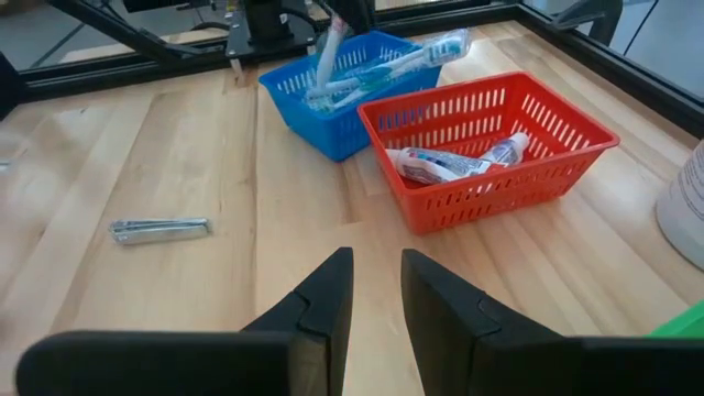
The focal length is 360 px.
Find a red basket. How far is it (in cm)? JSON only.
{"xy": [455, 117], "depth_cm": 31.4}
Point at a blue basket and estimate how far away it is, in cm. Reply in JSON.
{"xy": [333, 131], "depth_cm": 30.2}
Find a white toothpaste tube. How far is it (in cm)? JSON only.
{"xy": [431, 166], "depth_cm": 27.1}
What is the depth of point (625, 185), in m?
0.281
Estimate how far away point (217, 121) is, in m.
0.407
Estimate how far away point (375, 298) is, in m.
0.235
